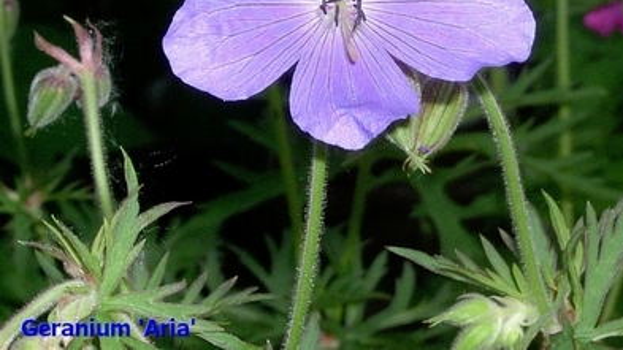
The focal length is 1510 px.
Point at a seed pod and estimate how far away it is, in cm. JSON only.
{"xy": [430, 121], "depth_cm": 16.9}
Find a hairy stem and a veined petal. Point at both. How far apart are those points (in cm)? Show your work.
Hairy stem: at (515, 195), depth ≈ 16.6 cm
Veined petal: at (449, 21), depth ≈ 16.5 cm
Gap in the image plane ≈ 2.1 cm
Depth gap = 16.6 − 16.5 = 0.1 cm
Distance = √(gap in the image plane² + depth gap²) = √(2.1² + 0.1²) = 2.1 cm
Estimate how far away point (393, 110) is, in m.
0.160
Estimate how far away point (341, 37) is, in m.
0.172
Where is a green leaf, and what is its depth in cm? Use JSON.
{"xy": [612, 249], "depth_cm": 17.9}
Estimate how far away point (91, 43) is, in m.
0.187
